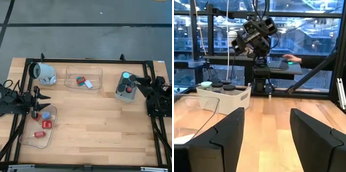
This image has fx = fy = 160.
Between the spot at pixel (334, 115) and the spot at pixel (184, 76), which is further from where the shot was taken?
spot at pixel (184, 76)

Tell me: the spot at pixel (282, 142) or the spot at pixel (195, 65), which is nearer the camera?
spot at pixel (282, 142)

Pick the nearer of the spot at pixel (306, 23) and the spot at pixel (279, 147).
spot at pixel (279, 147)

